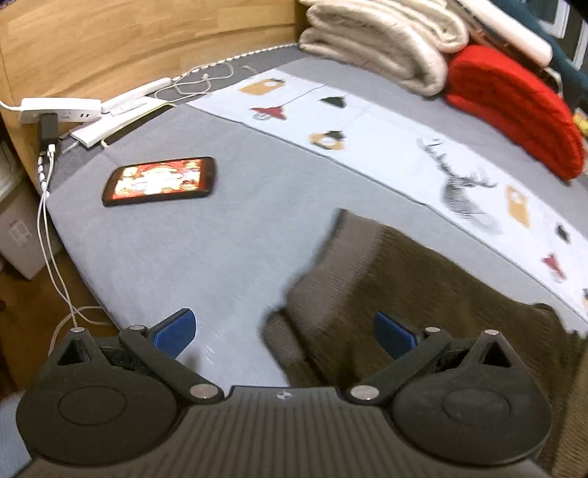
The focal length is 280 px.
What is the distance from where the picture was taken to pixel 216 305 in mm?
239

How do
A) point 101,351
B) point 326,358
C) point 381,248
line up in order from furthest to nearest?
1. point 381,248
2. point 326,358
3. point 101,351

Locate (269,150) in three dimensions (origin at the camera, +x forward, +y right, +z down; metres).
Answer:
(0.387, -0.025, -0.141)

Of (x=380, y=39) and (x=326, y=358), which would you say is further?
(x=380, y=39)

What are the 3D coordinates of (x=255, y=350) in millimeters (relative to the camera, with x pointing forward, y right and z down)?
(215, -26, 86)

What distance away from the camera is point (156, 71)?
0.51 metres

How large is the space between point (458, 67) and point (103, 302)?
0.94 meters

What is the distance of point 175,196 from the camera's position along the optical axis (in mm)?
315

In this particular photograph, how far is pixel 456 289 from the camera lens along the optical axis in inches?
8.91

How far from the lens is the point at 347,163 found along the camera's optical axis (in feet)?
1.26

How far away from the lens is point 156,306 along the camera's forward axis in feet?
0.77

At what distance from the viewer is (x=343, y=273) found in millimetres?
200

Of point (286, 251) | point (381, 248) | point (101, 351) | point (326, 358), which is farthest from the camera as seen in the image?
point (286, 251)

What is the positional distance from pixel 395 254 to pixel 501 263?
8.59 inches

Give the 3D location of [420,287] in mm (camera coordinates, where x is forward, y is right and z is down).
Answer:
(213, 114, 35)

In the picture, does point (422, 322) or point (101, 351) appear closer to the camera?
point (101, 351)

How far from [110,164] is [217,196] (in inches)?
7.92

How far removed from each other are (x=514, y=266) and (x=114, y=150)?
0.64 metres

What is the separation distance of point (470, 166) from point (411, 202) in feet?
0.74

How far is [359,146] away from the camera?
0.41m

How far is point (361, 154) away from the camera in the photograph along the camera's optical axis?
0.40m

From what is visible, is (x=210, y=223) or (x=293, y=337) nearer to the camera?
(x=293, y=337)

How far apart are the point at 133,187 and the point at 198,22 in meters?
0.53
